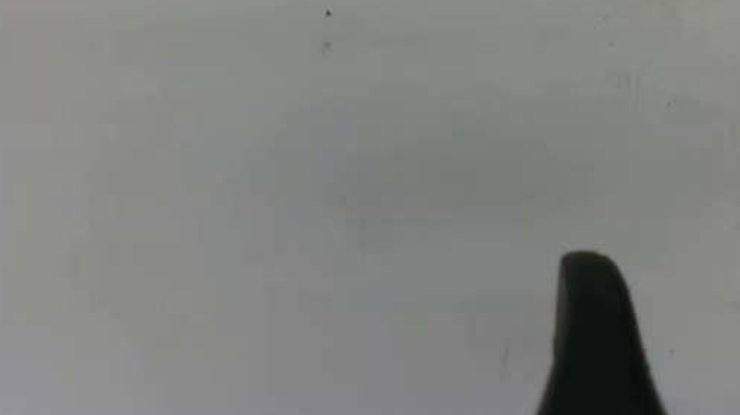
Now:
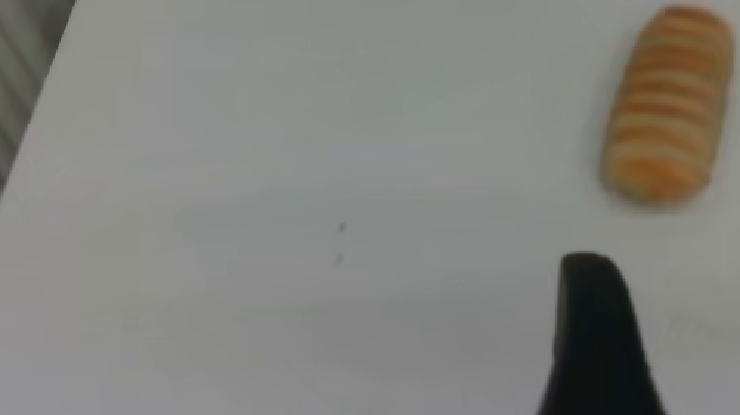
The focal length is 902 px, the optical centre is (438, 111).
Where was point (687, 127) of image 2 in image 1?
out of view
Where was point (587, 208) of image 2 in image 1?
out of view
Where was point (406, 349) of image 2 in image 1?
[400, 132]
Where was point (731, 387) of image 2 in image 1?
[733, 164]
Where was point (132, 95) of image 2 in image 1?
out of view
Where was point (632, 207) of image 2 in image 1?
out of view
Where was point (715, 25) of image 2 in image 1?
out of view
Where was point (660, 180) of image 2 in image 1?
out of view
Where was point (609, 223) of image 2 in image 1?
[612, 3]
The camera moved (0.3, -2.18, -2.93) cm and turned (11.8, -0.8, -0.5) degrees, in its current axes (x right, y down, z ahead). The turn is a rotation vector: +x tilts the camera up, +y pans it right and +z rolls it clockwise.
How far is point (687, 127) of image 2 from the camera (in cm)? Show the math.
Match in image 1: out of view, so can't triangulate
Depth by eye ≈ 53.2 cm
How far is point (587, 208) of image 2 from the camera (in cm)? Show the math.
Match in image 1: out of view, so can't triangulate
Depth by eye ≈ 54.5 cm
